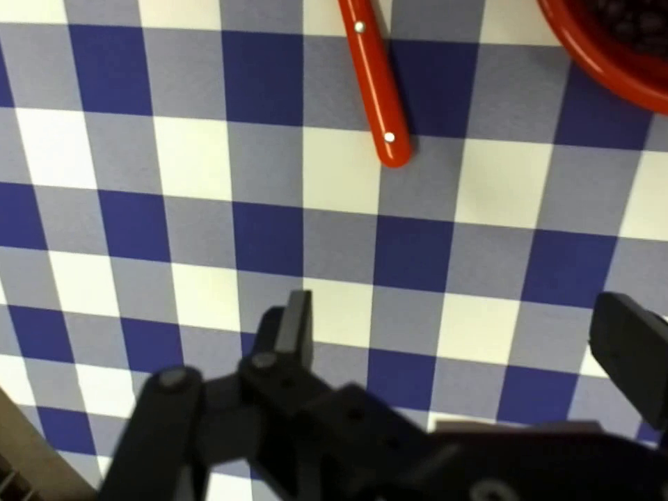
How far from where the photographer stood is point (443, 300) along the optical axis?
11.47 inches

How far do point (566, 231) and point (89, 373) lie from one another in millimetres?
331

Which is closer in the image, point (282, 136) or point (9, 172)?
point (282, 136)

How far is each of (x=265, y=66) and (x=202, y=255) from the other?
4.67 inches

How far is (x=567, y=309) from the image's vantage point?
0.279 metres

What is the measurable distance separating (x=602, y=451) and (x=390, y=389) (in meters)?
0.242

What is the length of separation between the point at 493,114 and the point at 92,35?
207mm

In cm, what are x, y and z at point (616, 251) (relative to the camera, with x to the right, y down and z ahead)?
(14.6, 0.1, 25.9)

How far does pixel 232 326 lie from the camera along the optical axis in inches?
12.98

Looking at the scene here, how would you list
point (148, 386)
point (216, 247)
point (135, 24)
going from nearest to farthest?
point (148, 386) → point (135, 24) → point (216, 247)

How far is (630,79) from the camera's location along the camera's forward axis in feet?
0.580

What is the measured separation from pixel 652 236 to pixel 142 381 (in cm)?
33.2

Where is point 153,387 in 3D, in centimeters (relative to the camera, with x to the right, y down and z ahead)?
(-3.6, 2.7, 10.4)

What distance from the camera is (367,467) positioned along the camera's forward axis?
3.21 inches

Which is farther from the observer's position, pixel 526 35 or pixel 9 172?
pixel 9 172

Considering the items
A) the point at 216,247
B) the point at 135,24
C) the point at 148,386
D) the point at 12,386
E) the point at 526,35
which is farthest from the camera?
the point at 12,386

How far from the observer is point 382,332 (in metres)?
0.309

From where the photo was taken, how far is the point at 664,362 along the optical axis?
0.124m

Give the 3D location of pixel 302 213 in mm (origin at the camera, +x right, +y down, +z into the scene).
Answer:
(-18, -21, 285)

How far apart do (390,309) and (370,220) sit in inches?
2.25

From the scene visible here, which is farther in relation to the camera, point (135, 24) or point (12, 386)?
point (12, 386)

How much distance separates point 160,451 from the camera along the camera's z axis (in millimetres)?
87

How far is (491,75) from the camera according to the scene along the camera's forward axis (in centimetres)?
23.5
